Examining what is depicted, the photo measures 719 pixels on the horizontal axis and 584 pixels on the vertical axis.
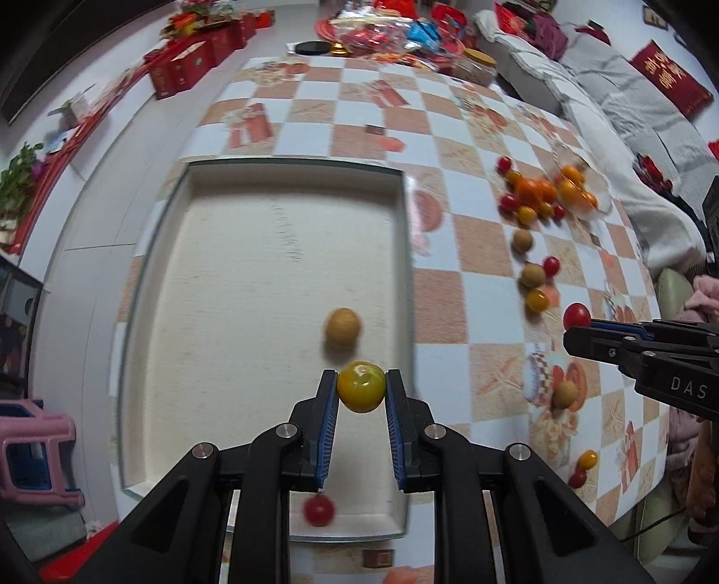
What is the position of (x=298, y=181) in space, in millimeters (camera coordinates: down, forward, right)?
(-118, 239, -61)

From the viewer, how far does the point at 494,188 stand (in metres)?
0.287

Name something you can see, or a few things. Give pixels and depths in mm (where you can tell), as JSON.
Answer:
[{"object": "red cherry tomato", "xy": [319, 511], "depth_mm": 147}, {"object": "yellow cherry tomato", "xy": [361, 392], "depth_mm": 105}, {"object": "tan longan", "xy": [343, 327], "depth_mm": 183}, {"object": "sofa", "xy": [629, 112]}, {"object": "shallow beige tray", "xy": [215, 279], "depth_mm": 205}]

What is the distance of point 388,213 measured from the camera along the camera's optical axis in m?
0.249

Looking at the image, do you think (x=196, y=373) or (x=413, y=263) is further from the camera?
(x=413, y=263)

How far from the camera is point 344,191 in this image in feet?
0.817

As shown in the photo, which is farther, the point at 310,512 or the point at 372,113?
the point at 372,113

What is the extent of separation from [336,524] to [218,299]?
0.634 ft

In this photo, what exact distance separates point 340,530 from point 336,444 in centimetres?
6.6

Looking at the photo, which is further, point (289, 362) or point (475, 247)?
point (475, 247)

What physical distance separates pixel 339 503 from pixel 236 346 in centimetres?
14.1

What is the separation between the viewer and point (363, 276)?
0.224m

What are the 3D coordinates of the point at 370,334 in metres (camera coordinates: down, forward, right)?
(0.021, 0.210, 0.006)

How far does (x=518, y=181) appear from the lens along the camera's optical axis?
0.278 meters

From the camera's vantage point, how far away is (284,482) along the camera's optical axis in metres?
0.061

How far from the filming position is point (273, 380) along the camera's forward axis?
18.8 centimetres

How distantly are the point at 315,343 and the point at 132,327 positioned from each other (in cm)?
14.6

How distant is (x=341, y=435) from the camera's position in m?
0.183
